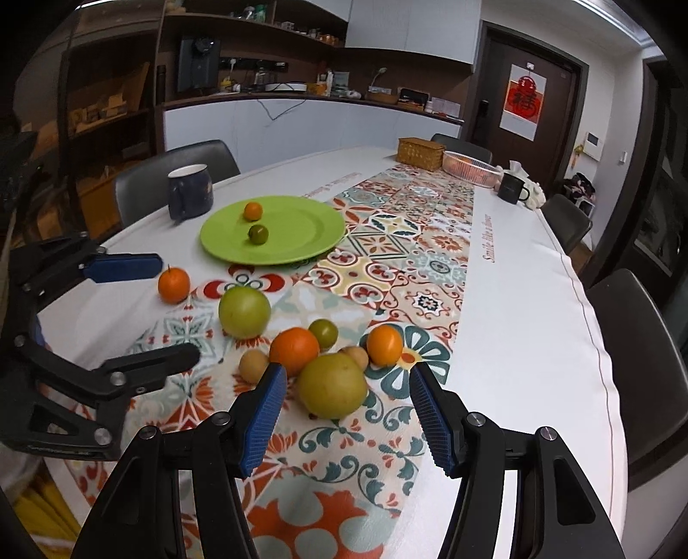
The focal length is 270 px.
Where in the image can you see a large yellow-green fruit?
(332, 386)

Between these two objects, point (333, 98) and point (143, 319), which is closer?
point (143, 319)

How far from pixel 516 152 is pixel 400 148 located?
1711mm

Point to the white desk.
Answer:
(529,310)

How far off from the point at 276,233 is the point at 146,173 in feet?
1.313

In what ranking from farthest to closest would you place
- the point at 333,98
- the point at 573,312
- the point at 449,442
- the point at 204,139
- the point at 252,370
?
the point at 333,98 > the point at 204,139 > the point at 573,312 > the point at 252,370 > the point at 449,442

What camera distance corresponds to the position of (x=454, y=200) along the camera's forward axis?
64.5 centimetres

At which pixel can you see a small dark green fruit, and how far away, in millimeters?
(324,332), 229 millimeters

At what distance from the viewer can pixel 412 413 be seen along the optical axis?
0.202 metres

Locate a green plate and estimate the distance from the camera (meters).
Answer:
(301, 245), 0.358 meters

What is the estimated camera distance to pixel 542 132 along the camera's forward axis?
1.504 m

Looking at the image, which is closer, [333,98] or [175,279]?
[175,279]

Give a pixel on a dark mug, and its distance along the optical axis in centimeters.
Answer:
(189, 191), 37.8 centimeters

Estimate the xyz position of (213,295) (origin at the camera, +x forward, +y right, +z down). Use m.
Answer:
(0.276, -0.153, -0.001)

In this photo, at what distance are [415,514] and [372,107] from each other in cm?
225.7

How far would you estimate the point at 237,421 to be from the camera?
75 mm

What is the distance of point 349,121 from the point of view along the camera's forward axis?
1.825 meters

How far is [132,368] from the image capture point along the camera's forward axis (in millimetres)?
85

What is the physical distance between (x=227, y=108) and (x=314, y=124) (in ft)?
2.435

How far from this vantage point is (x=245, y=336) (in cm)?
21.9

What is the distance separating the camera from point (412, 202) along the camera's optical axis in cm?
56.9

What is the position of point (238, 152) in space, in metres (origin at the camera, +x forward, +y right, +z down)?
(1.088, -0.537, -0.709)
